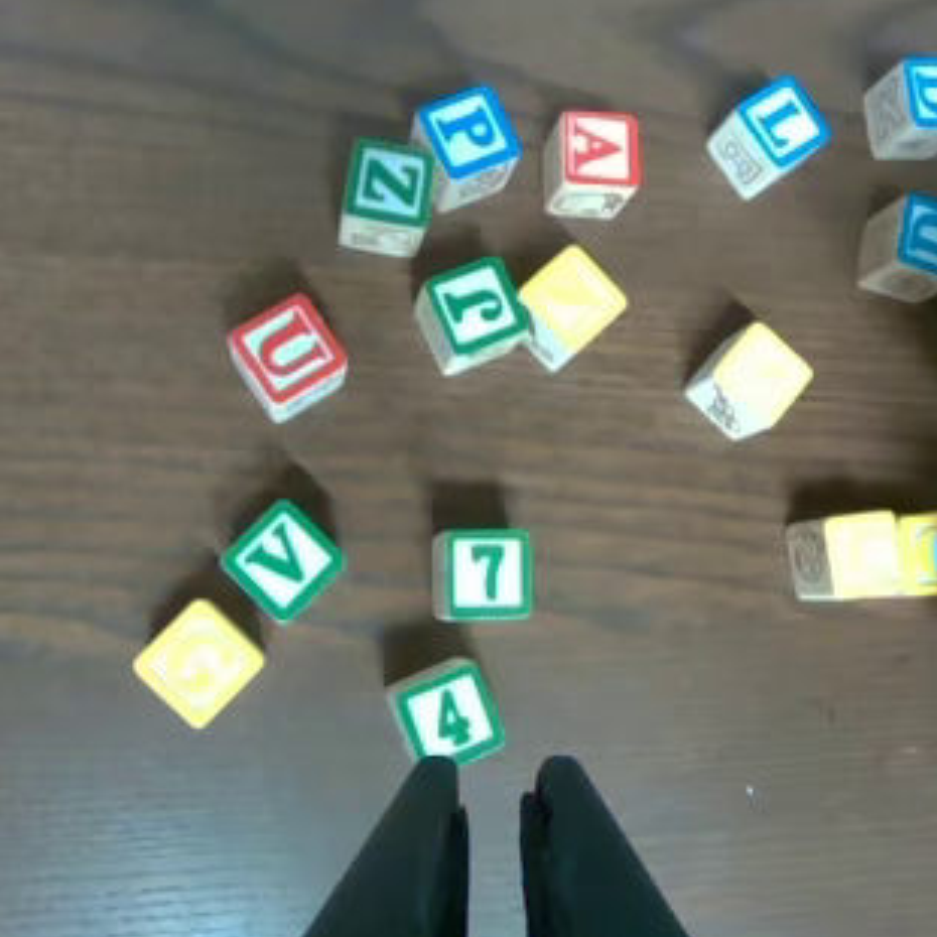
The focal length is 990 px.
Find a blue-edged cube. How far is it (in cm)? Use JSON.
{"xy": [772, 131], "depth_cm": 38.1}
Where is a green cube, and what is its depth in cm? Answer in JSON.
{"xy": [282, 563], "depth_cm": 32.1}
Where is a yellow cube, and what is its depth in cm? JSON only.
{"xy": [201, 660], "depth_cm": 31.2}
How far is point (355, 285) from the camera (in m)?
0.371
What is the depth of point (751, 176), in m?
0.396
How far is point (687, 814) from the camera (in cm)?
36.7
